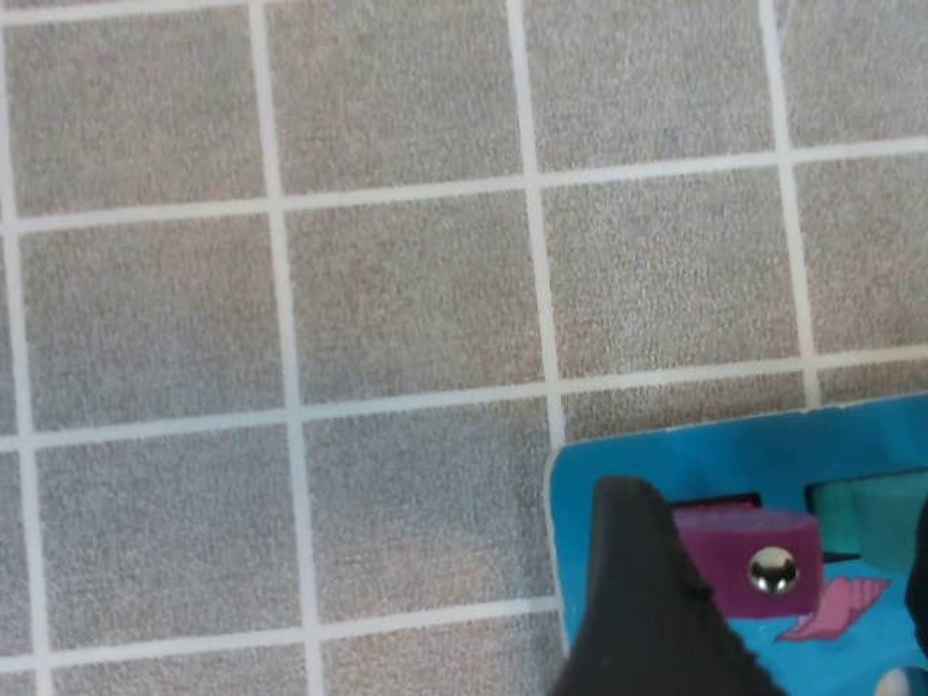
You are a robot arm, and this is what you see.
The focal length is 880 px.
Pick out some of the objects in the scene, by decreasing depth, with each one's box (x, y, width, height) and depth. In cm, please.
blue puzzle board: [547, 394, 381, 302], 16.2 cm
purple puzzle block: [674, 506, 150, 113], 12.7 cm

